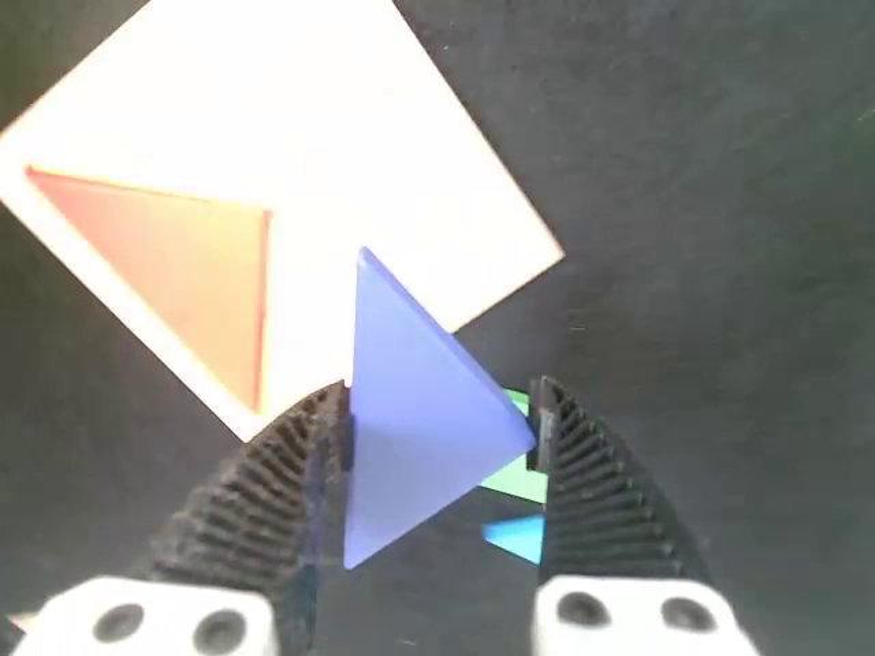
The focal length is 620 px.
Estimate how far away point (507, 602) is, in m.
0.250
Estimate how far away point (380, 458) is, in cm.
12.4
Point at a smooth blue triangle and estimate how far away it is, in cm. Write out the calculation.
Pixel: (439, 427)
Opposite edges: (351, 408), (521, 415)
Span in the image = sqrt((521 - 351)^2 + (415 - 408)^2) = 170 px
True span: about 3.3 cm
Depth = focal length * true span / span in the image = 620 * 3.3 / 170 = 12.0 cm
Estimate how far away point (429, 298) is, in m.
0.197
